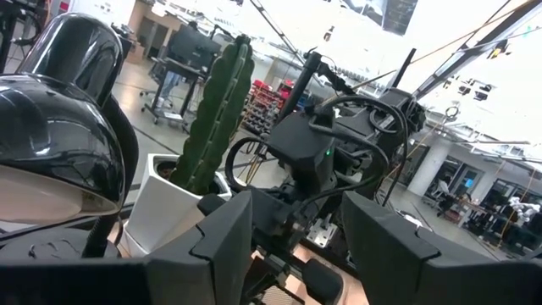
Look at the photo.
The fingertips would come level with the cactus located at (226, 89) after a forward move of 29 cm.
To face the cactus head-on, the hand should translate 8 cm to the left and 1 cm up.
